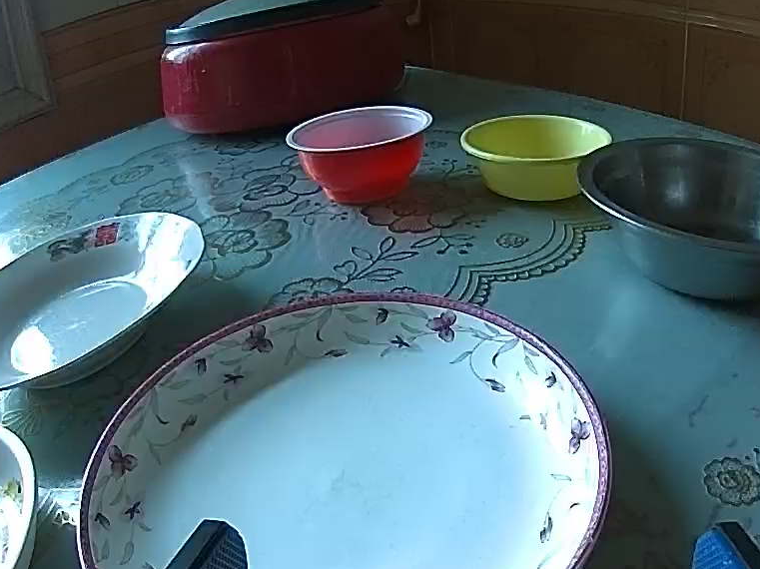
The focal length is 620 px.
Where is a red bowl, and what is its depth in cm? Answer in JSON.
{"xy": [365, 152], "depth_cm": 42.4}
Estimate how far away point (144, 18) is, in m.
1.17
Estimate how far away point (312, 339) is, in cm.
29.8
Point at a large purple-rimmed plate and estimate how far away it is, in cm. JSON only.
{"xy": [363, 484], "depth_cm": 23.6}
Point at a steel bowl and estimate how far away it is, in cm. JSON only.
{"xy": [717, 215], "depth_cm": 40.1}
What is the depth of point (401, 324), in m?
0.30
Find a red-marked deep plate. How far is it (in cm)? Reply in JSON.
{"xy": [73, 299], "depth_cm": 36.4}
